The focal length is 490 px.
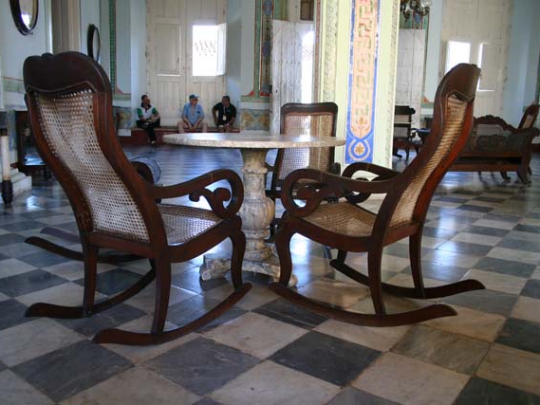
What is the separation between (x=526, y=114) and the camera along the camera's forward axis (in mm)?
6400

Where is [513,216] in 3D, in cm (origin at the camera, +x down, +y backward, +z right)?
(12, -429, 210)

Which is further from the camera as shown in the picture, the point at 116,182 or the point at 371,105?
the point at 371,105

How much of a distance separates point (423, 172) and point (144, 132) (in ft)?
33.1

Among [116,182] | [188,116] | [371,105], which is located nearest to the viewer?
[116,182]

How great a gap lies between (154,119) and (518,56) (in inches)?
342

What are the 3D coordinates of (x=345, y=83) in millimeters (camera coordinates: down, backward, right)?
(-1128, -4695, 721)

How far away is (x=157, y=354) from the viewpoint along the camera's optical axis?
167 cm

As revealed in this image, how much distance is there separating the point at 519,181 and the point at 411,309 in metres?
5.20

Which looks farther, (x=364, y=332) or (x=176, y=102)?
(x=176, y=102)

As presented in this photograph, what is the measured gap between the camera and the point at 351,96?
4.73 m

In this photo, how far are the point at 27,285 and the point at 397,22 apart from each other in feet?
13.0

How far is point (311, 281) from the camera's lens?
2477 mm

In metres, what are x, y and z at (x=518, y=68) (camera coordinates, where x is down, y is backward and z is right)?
(-3.19, -11.87, 5.93)

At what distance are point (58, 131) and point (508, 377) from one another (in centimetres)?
170

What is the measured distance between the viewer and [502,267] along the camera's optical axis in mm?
2787

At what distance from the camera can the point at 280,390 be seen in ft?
4.82

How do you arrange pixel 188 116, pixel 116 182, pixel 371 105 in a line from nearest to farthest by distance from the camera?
pixel 116 182, pixel 371 105, pixel 188 116

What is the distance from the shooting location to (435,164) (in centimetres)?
196

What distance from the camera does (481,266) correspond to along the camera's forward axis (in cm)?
280

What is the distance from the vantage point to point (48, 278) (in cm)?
241

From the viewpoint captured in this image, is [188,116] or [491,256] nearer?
[491,256]

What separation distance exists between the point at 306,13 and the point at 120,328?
34.2ft
